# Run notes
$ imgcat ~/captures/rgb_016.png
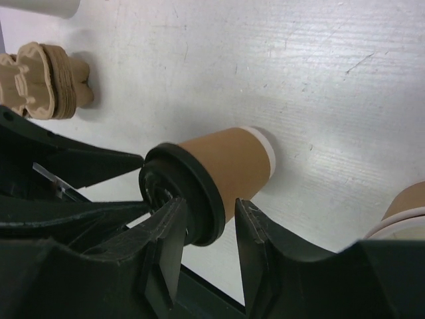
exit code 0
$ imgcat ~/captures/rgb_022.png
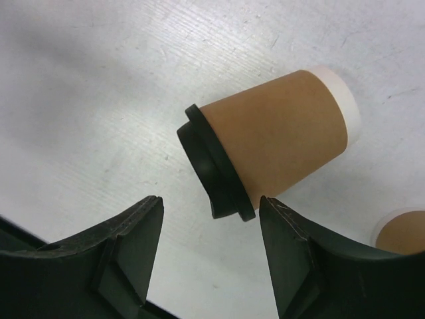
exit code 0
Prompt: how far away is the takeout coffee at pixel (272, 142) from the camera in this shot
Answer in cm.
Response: 15.1 centimeters.

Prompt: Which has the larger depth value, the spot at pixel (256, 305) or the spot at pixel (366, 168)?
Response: The spot at pixel (256, 305).

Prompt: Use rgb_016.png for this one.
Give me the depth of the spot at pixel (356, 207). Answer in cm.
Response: 22.2 centimeters.

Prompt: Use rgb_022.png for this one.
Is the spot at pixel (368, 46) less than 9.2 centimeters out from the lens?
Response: No.

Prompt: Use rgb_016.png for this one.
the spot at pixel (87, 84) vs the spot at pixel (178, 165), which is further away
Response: The spot at pixel (87, 84).

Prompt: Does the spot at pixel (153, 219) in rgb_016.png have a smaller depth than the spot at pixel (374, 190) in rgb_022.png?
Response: Yes.

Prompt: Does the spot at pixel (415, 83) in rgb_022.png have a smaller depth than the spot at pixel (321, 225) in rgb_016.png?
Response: Yes.

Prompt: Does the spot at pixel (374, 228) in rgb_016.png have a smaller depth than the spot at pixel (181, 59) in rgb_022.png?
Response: Yes.

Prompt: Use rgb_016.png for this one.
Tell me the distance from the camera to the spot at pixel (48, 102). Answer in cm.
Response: 42.2 centimeters.

